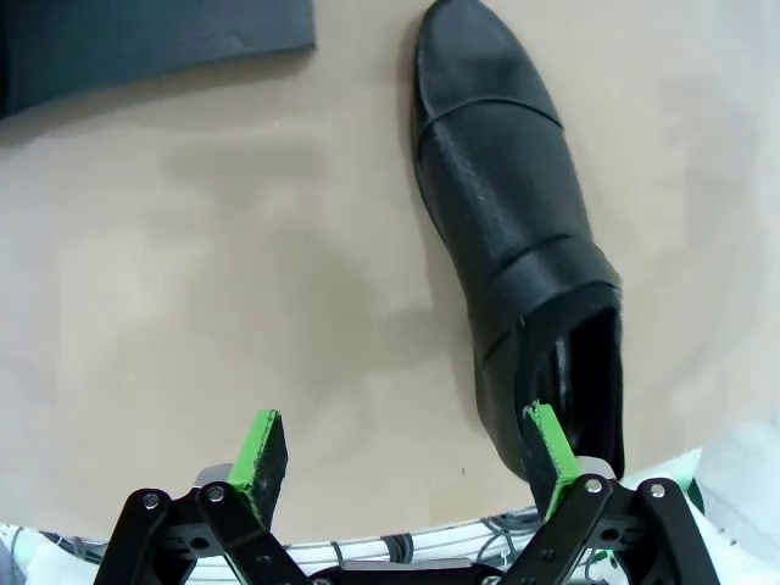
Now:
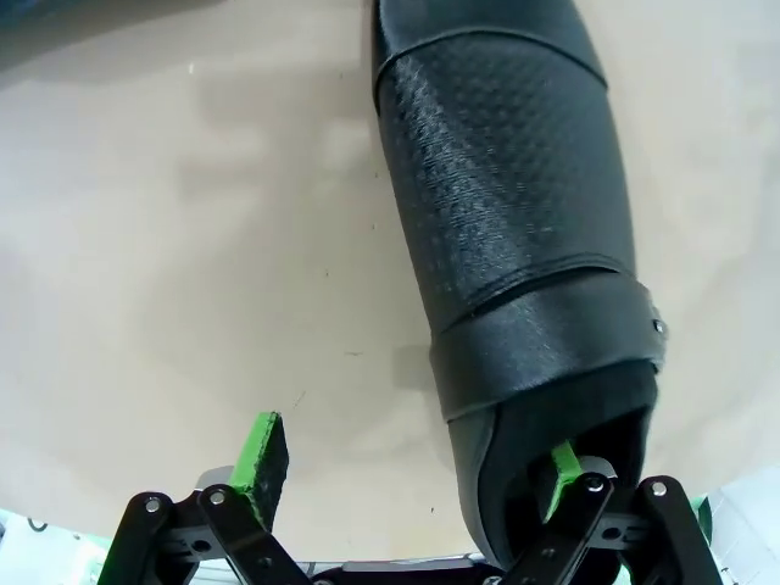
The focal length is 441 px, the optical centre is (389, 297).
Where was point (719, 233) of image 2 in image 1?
[657, 226]
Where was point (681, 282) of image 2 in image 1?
[632, 265]
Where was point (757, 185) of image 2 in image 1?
[683, 187]
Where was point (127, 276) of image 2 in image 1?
[220, 281]
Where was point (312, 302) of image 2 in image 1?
[370, 294]
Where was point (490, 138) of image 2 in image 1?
[498, 166]
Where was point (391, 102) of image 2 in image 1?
[433, 150]
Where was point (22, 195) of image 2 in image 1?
[120, 215]
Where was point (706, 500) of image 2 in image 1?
[693, 479]
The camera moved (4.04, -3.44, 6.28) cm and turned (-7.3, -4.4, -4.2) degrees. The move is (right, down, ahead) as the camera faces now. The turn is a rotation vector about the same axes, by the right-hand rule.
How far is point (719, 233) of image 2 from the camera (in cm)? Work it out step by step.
Same point in image 1: (657, 226)
Lens distortion: too large to triangulate
Depth by eye ≈ 18.4 cm
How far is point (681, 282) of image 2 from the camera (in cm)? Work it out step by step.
Same point in image 1: (632, 265)
Lens distortion: too large to triangulate
Depth by eye ≈ 19.2 cm
